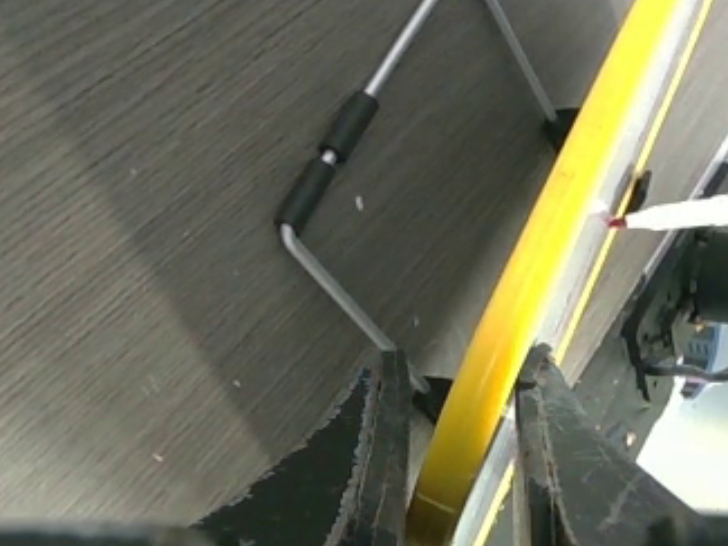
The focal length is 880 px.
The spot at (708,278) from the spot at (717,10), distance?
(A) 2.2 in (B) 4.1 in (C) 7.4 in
C
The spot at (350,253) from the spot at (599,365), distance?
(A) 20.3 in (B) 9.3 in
B
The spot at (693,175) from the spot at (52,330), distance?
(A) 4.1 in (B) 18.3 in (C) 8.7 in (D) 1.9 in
B
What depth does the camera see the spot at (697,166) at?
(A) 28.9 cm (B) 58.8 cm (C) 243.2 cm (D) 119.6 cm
B
